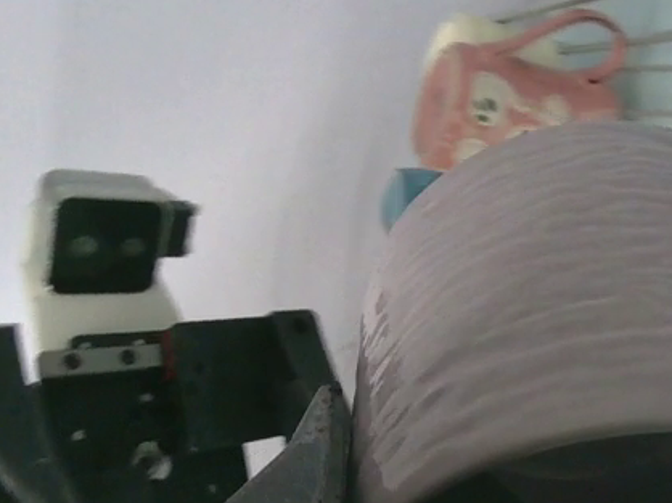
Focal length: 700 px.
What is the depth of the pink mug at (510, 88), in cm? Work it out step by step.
Physical span ≈ 14.5 cm
Endpoints: (413, 118), (625, 53)
Span in the image = sqrt((625 - 413)^2 + (118 - 53)^2) = 222 px
Depth = focal length * physical span / span in the image = 700 * 14.5 / 222 = 45.7 cm
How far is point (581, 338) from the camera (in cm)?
9.4
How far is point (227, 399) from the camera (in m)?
0.27
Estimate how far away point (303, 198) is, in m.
0.73
